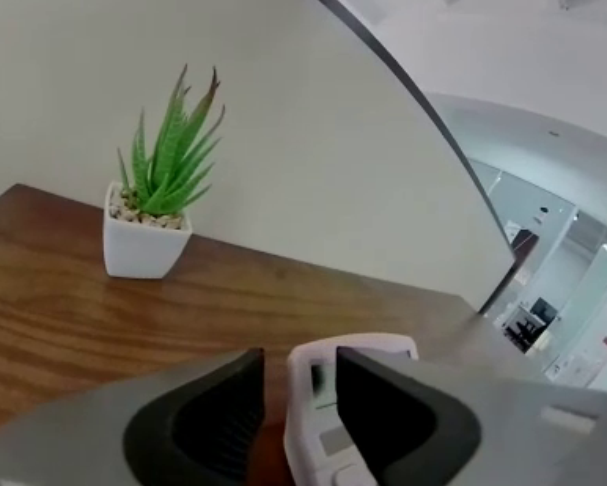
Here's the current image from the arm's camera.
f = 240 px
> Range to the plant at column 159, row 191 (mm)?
116
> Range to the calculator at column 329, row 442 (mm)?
83
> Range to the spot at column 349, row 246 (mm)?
323
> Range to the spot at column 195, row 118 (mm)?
115
